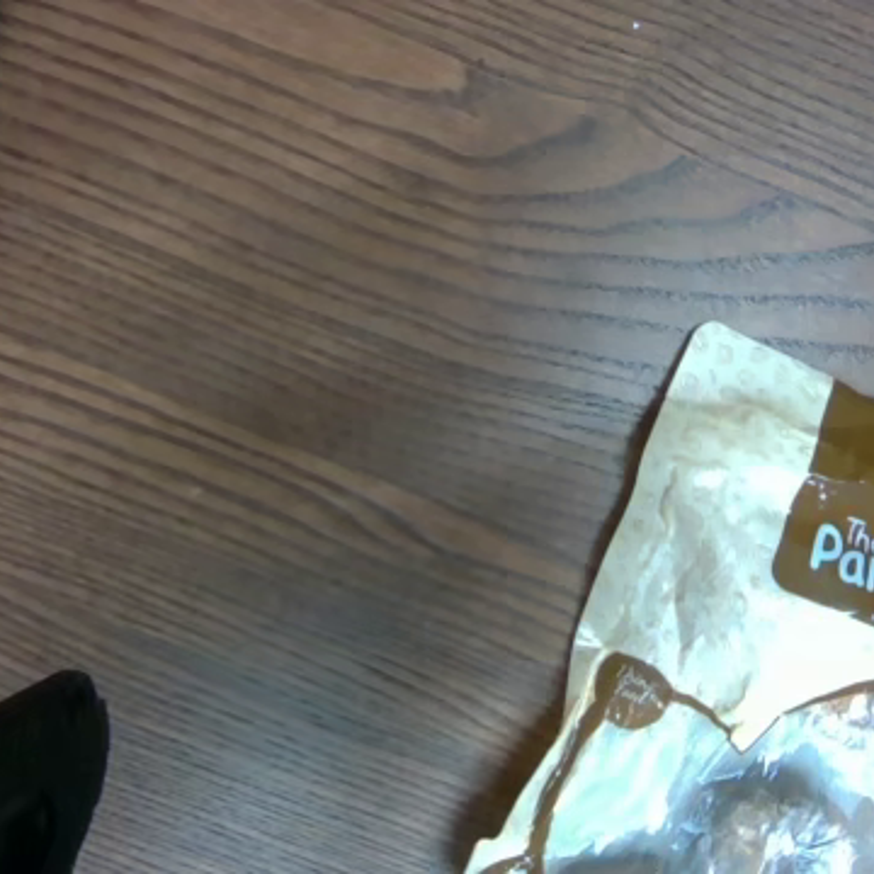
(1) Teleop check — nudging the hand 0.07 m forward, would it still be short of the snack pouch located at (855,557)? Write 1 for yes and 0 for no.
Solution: 1
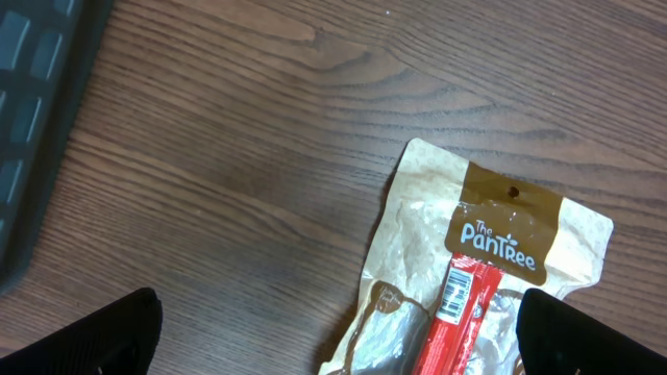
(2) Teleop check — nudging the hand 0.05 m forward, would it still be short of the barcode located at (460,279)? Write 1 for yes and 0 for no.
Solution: 1
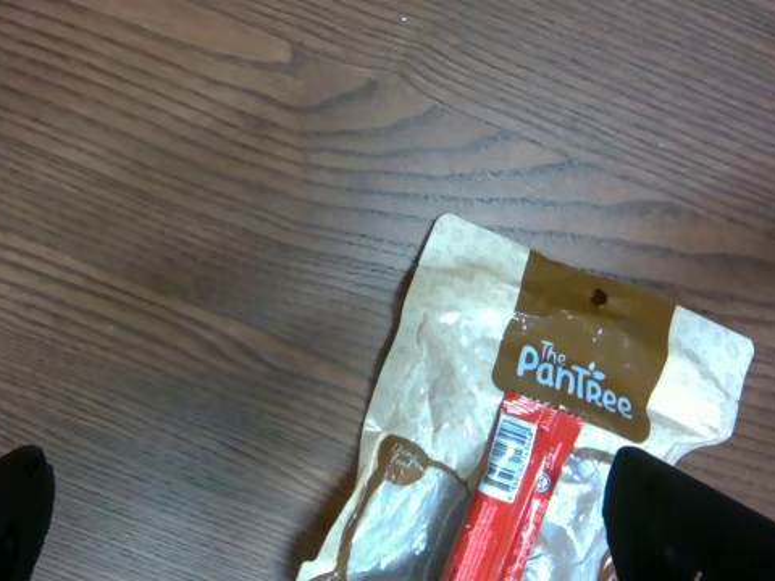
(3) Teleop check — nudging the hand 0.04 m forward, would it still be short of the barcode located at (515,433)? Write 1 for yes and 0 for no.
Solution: 1
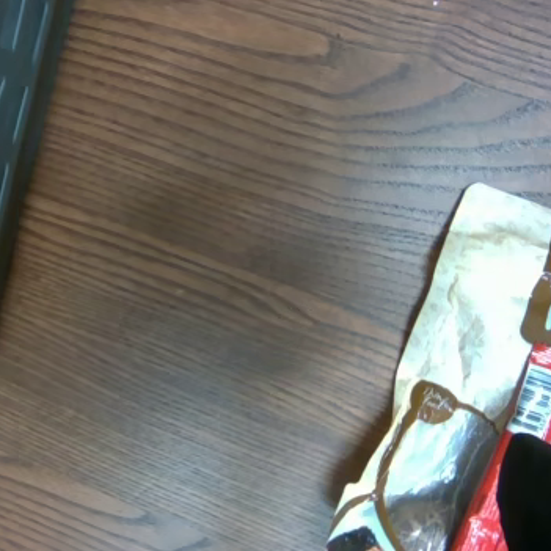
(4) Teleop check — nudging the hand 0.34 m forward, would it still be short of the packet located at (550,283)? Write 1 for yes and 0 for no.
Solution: 0
